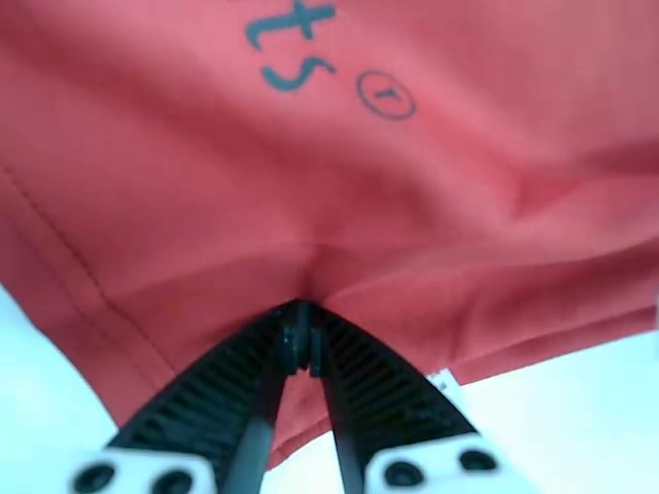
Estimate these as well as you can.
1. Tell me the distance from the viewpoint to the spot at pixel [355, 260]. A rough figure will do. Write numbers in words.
one hundred thirty-six millimetres
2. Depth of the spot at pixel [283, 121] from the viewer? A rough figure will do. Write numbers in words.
one hundred twelve millimetres
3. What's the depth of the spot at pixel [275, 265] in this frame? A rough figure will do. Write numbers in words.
one hundred thirty millimetres
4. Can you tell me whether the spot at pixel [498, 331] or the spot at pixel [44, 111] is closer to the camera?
the spot at pixel [44, 111]
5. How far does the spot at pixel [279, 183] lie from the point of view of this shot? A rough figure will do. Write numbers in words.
one hundred twenty-two millimetres
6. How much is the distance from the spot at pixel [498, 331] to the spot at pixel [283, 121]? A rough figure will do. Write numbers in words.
one hundred two millimetres
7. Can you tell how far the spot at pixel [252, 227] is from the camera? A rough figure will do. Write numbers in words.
one hundred twenty-three millimetres
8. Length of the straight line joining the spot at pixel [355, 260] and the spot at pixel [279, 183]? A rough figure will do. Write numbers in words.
thirty-two millimetres
